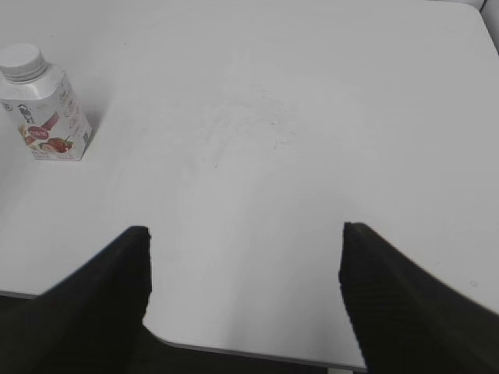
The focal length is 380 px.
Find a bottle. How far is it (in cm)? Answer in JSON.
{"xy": [49, 113], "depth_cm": 38.6}
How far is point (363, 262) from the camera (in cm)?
10.1
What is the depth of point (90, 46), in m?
0.577
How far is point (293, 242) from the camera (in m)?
0.381
